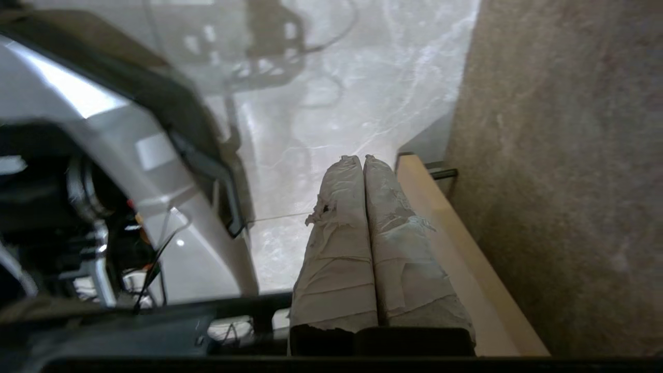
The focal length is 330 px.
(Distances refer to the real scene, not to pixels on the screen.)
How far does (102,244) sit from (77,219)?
70mm

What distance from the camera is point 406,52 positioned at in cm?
61.0

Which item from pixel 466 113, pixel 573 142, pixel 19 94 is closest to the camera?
pixel 19 94

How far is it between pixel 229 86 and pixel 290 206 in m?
0.321

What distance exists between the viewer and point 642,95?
35.6 cm

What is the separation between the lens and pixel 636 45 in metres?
0.354

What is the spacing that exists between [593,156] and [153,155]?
1.824 ft

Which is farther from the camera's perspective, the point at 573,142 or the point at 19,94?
the point at 573,142

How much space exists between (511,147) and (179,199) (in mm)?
534

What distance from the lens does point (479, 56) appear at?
0.609 meters

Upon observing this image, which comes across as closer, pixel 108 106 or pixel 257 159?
pixel 108 106

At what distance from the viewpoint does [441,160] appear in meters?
0.801

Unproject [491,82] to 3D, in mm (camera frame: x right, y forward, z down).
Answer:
(279, 590, -189)

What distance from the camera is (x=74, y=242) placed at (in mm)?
546

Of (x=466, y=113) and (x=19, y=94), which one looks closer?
(x=19, y=94)

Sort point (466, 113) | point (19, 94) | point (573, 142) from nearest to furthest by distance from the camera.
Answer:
point (19, 94)
point (573, 142)
point (466, 113)

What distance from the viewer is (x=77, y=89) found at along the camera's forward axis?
0.335 meters

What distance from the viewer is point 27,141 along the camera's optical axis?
0.354 metres

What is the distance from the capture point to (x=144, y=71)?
49.4 centimetres

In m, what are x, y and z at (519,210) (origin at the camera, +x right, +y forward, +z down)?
(0.320, 0.575, 0.036)

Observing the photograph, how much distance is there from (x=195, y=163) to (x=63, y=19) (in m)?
0.285

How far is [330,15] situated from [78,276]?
0.617m

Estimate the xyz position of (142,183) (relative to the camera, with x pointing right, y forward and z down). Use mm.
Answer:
(-244, 427, -7)
